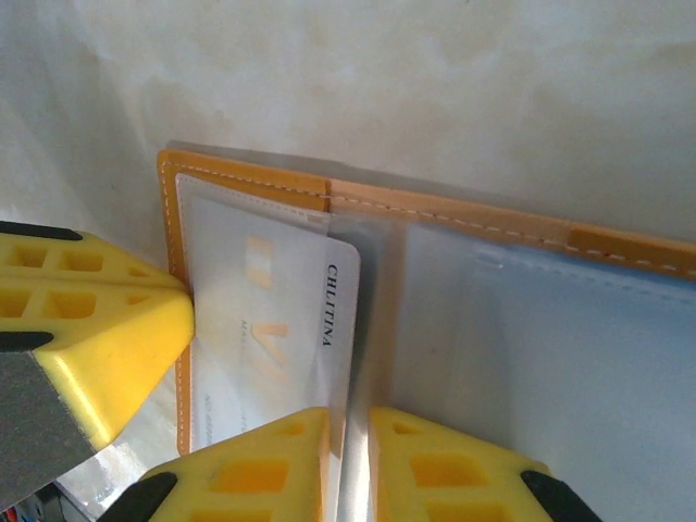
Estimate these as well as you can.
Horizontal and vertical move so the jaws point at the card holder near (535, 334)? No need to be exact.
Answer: right by 3 centimetres / up by 3 centimetres
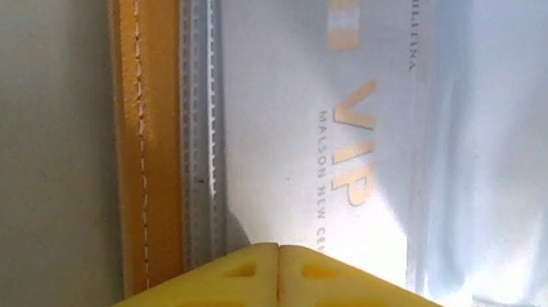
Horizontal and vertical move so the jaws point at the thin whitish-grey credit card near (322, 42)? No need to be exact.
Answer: right by 1 centimetre / up by 4 centimetres
